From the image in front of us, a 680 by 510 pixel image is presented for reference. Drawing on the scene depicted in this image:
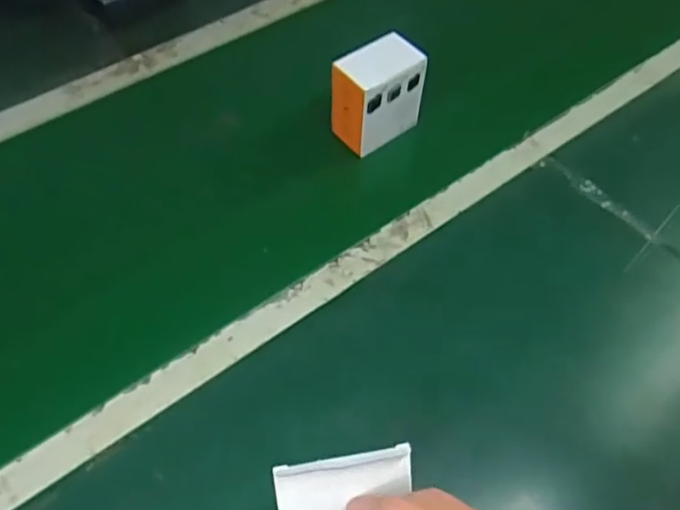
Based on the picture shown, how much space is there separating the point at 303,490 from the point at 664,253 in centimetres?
53.1

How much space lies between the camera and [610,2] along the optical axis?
1.166 m

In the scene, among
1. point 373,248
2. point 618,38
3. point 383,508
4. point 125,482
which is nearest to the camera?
point 383,508

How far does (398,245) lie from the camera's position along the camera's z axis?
2.406ft

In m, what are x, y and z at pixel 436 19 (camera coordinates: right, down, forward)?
(0.188, -0.461, 1.246)

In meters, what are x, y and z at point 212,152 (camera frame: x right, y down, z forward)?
(-0.174, -0.140, 0.868)

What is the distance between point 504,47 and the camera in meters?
1.239

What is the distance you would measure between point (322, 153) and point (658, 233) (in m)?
0.433

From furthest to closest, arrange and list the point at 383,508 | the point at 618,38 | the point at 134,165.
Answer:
the point at 618,38, the point at 134,165, the point at 383,508

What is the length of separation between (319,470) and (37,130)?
23.70 inches

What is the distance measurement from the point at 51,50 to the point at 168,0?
18.1cm

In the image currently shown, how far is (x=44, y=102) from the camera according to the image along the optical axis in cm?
84.6

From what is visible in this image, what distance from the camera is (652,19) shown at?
3.747 feet

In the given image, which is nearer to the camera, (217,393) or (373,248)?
(217,393)

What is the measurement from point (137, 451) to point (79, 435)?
0.058 meters

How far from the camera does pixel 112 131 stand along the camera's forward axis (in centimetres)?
84.4

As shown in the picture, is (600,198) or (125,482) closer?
(125,482)

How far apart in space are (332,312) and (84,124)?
427 mm

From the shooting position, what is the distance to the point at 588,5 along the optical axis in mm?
1185

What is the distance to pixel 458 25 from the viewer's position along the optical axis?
4.106 ft

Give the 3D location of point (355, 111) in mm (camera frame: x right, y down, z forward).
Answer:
(19, -177, 785)

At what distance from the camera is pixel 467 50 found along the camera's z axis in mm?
1252

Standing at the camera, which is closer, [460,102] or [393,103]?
[393,103]
